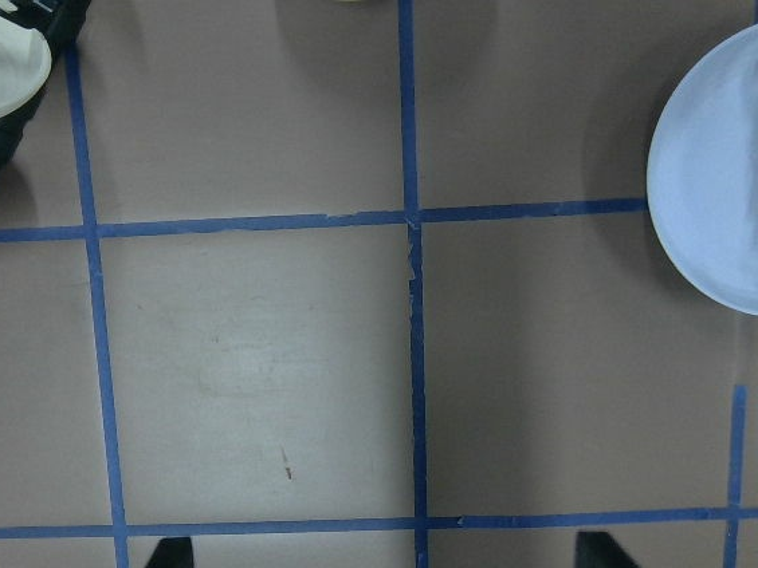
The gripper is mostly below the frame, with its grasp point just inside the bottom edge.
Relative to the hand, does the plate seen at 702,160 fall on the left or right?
Right.
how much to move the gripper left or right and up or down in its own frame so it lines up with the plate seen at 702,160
Right by 25.2cm, then up by 14.4cm.
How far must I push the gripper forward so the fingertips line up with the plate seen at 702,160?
29.7cm.
